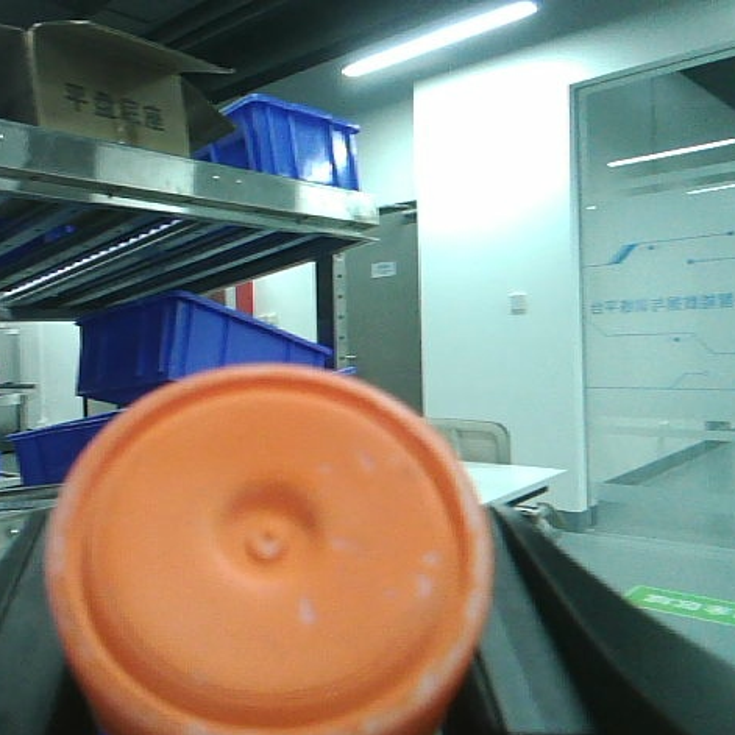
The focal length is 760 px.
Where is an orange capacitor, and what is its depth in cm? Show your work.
Position in the image: (266, 564)
Edges: (46, 556), (493, 556)
Span in pixels = 493 - 46 = 447 px
Actual span: about 4.8 cm
Distance from the camera = focal length * actual span / span in pixels = 760 * 4.8 / 447 = 8.2 cm
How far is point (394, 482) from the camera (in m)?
0.09
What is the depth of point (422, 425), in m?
0.09
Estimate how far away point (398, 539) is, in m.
0.08
